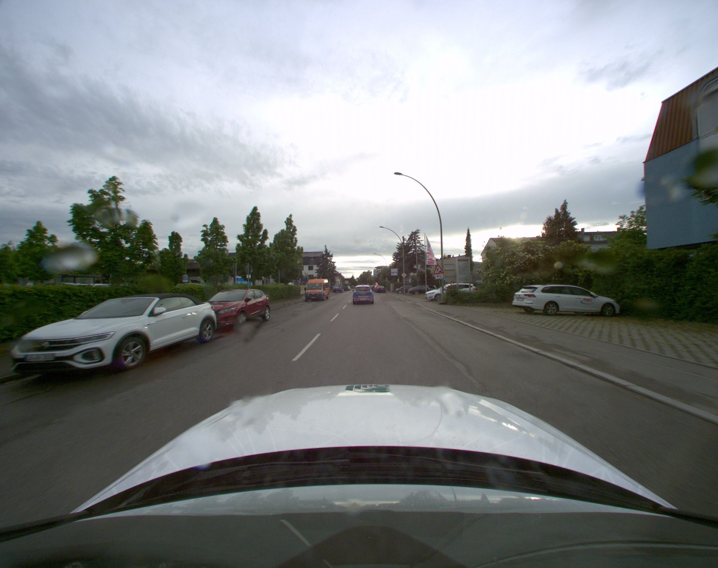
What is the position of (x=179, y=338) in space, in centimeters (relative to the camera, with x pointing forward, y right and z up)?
(684, -469, -140)

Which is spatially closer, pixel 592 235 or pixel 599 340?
pixel 599 340

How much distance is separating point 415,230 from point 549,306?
4292cm

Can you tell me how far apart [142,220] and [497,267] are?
2180 centimetres

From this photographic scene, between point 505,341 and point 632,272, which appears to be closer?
point 505,341

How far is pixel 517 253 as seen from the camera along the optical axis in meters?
18.4

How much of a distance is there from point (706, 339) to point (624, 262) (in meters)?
8.14

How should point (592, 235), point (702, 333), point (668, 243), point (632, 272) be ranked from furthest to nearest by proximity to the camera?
point (592, 235) → point (668, 243) → point (632, 272) → point (702, 333)

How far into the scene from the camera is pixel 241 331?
9.79 m

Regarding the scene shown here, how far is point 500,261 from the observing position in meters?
20.3

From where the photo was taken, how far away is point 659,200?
561 inches

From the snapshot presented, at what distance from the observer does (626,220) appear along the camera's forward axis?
39751 mm

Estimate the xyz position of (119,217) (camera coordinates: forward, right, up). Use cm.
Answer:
(1098, -998, 261)

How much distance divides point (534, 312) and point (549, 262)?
778 centimetres

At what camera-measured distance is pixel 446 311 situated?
47.5 feet

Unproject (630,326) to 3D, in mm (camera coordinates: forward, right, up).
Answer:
(8616, 8538, -1399)

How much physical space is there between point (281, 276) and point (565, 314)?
28.6 meters

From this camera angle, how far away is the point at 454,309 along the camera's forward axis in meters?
15.1

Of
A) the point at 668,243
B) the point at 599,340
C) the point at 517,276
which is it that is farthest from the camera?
the point at 517,276

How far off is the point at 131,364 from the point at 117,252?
7.28 meters

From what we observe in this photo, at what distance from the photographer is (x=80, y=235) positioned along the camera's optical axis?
989cm

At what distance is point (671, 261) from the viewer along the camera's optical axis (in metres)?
11.0

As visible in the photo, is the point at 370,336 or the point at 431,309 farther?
the point at 431,309
